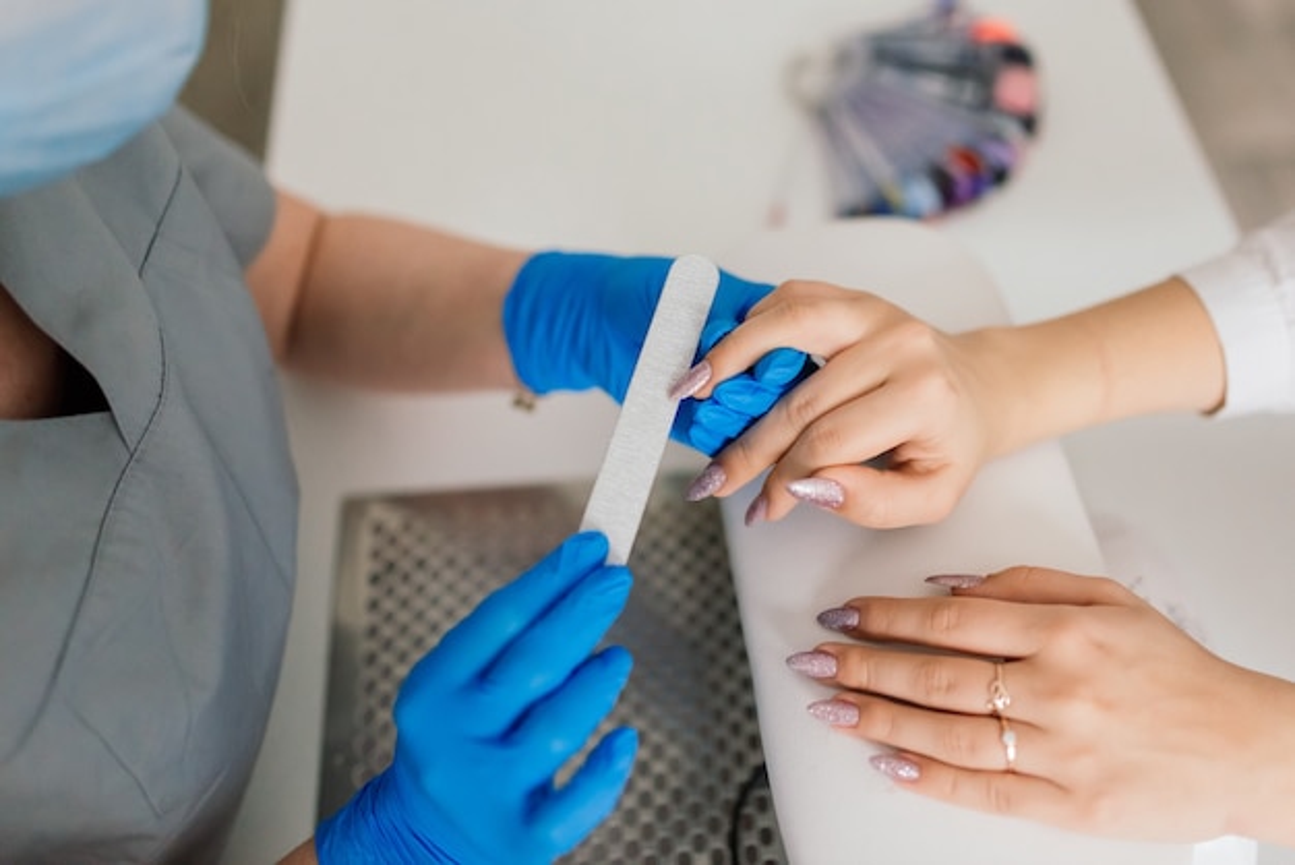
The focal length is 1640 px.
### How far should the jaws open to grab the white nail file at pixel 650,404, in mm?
21 mm.

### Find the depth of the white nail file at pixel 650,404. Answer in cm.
72.1 cm.

